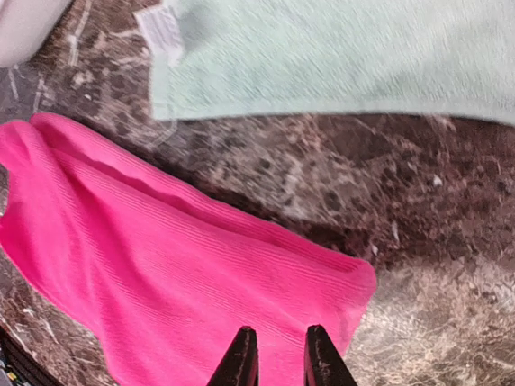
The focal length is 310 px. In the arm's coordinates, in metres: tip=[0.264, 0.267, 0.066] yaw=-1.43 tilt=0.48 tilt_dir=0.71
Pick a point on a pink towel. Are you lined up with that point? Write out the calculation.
Pink towel: pixel (158, 266)
Spot straight below the gripper: (307, 290)
Offset right in the picture ≈ -0.087 m
Offset up in the picture ≈ 0.000 m
Picture right, in the arm's axes = (cos(yaw), sin(yaw)) = (cos(-1.43), sin(-1.43)) = (0.140, -0.990)
Picture up, in the arm's axes = (-sin(yaw), cos(yaw)) = (0.990, 0.140)
Move = offset right × picture right + offset up × picture up = -0.087 × (0.140, -0.990) + 0.000 × (0.990, 0.140) = (-0.012, 0.086) m
Target = tip + move = (0.264, 0.267) + (-0.012, 0.086) = (0.252, 0.353) m
Length of the move = √((-0.012)² + 0.086²) = 0.087 m
Lined up (within 0.02 m)? 0.087 ≥ 0.02, so no
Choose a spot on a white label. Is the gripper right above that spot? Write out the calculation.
White label: pixel (157, 22)
Spot straight below the gripper: (307, 290)
Offset right in the picture ≈ -0.072 m
Offset up in the picture ≈ 0.131 m
Picture right, in the arm's axes = (cos(yaw), sin(yaw)) = (cos(-1.43), sin(-1.43)) = (0.140, -0.990)
Picture up, in the arm's axes = (-sin(yaw), cos(yaw)) = (0.990, 0.140)
Move = offset right × picture right + offset up × picture up = -0.072 × (0.140, -0.990) + 0.131 × (0.990, 0.140) = (0.120, 0.090) m
Target = tip + move = (0.264, 0.267) + (0.120, 0.090) = (0.384, 0.357) m
Length of the move = √(0.120² + 0.090²) = 0.150 m
Lined up (within 0.02 m)? 0.150 ≥ 0.02, so no
